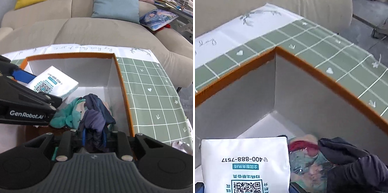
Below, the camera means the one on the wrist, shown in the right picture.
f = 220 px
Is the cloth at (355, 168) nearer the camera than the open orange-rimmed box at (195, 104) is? yes
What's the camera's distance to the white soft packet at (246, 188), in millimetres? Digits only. 128
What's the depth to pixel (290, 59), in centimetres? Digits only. 23.1
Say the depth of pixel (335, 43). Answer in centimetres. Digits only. 45.1
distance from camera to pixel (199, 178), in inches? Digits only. 9.1
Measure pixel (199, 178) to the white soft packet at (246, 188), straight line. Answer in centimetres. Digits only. 13.7
